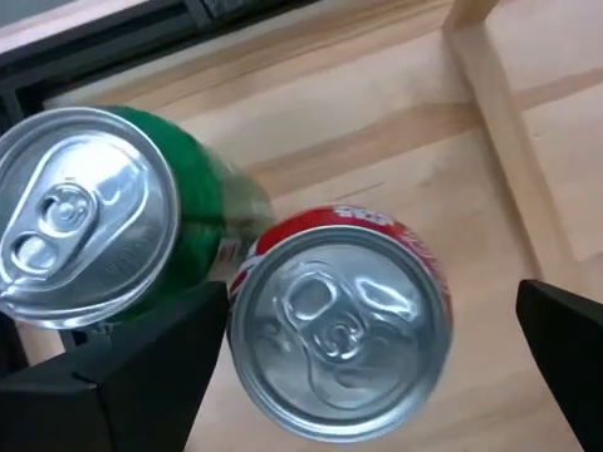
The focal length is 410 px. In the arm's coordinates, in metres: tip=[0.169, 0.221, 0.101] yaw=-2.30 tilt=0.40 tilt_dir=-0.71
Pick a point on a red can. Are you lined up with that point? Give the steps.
Red can: at (339, 329)
Where the gripper would land: (376, 300)
Gap right in the picture ≈ -0.010 m
Gap up in the picture ≈ -0.007 m
Picture right, in the arm's axes = (cos(yaw), sin(yaw)) = (cos(-2.30), sin(-2.30)) = (-0.666, -0.746)
Picture up, in the arm's axes = (-sin(yaw), cos(yaw)) = (0.746, -0.666)
Move = gap right × picture right + gap up × picture up = -0.010 × (-0.666, -0.746) + (-0.007) × (0.746, -0.666) = (0.001, 0.012) m
Goal = tip + move = (0.169, 0.221) + (0.001, 0.012) = (0.170, 0.233) m
Distance to move = √(0.001² + 0.012²) = 0.012 m
Lined up (within 0.02 m)? 0.012 < 0.02, so yes
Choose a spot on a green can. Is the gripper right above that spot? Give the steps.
Green can: at (70, 216)
Where the gripper would land: (376, 300)
Gap right in the picture ≈ -0.076 m
Gap up in the picture ≈ 0.022 m
Picture right, in the arm's axes = (cos(yaw), sin(yaw)) = (cos(-2.30), sin(-2.30)) = (-0.666, -0.746)
Picture up, in the arm's axes = (-sin(yaw), cos(yaw)) = (0.746, -0.666)
Move = gap right × picture right + gap up × picture up = -0.076 × (-0.666, -0.746) + 0.022 × (0.746, -0.666) = (0.067, 0.042) m
Goal = tip + move = (0.169, 0.221) + (0.067, 0.042) = (0.236, 0.263) m
Distance to move = √(0.067² + 0.042²) = 0.079 m
Lined up (within 0.02 m)? 0.079 ≥ 0.02, so no
